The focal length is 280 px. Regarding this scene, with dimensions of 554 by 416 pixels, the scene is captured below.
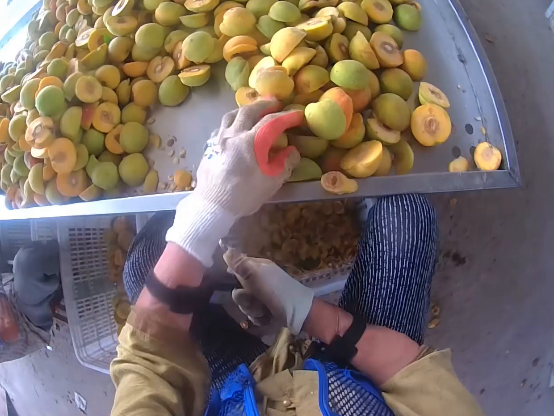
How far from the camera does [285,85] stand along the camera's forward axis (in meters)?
0.35

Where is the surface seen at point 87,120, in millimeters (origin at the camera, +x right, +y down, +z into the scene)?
(-359, -171, 416)

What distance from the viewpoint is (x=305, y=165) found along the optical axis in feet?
1.21

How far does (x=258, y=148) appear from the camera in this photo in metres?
0.29

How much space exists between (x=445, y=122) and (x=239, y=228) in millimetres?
556

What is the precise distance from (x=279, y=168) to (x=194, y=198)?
0.10 meters

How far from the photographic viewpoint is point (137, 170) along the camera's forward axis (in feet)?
1.48

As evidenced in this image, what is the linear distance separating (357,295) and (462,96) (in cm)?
38.8

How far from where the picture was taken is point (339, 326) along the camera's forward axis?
0.32 metres

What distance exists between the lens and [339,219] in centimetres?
70.3

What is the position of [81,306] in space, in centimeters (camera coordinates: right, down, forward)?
(-62.8, 33.3, 68.9)

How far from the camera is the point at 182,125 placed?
1.515 feet

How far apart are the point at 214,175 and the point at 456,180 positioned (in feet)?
1.08

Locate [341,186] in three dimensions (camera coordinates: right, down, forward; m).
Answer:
(0.083, -0.026, 0.341)

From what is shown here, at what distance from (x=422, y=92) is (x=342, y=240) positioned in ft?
1.44

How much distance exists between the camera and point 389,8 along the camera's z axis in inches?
14.72

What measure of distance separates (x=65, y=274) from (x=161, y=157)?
0.56 meters

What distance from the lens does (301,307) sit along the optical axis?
321 millimetres
